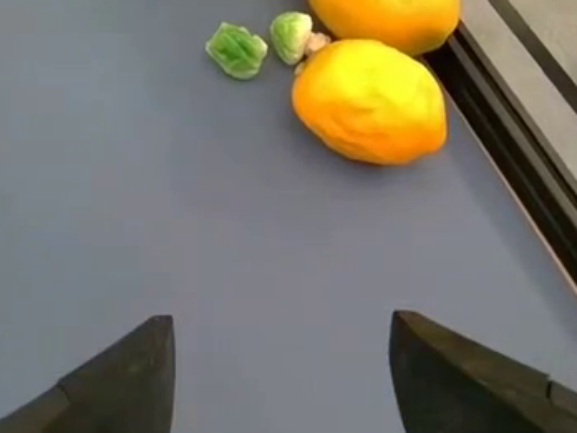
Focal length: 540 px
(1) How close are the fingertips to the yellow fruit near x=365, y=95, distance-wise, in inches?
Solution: 6.8
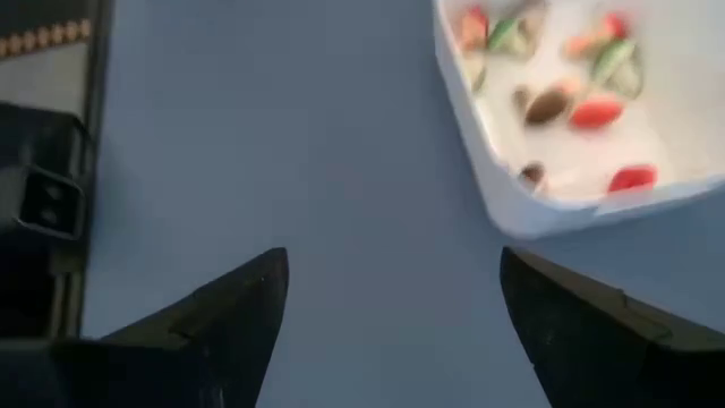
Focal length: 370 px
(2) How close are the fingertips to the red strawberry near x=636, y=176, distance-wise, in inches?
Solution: 7.5
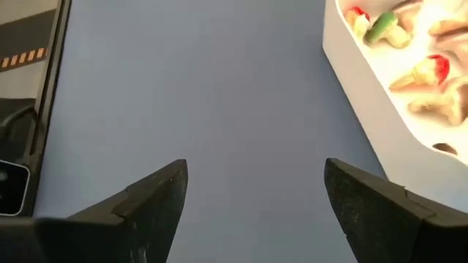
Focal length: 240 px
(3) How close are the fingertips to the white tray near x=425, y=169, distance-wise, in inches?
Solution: 3.6
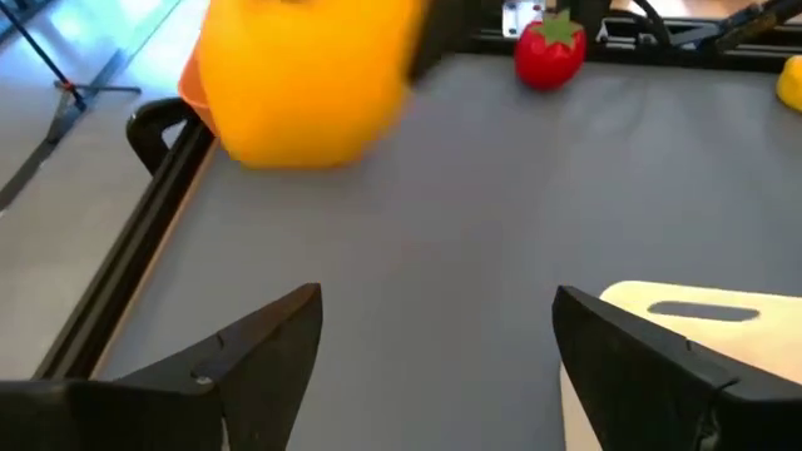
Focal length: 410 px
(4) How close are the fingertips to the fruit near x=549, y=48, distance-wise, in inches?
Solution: 14.1
